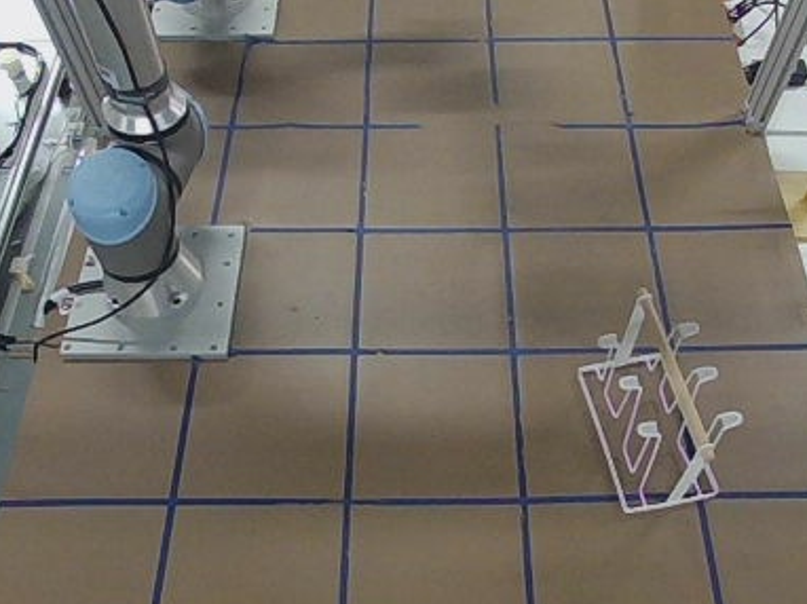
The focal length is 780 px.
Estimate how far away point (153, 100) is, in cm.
103.8
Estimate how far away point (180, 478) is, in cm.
108.4
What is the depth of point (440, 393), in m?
1.147
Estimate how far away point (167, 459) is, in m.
1.095
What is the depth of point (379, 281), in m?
1.249
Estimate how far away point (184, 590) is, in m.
1.005
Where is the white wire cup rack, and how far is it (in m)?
(643, 398), 1.140 m
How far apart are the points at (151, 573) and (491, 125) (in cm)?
95.3
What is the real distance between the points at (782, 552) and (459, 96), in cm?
96.9
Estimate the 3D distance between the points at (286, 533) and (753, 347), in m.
0.741
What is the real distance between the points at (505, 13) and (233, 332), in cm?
89.7
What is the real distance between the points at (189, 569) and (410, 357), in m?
0.432
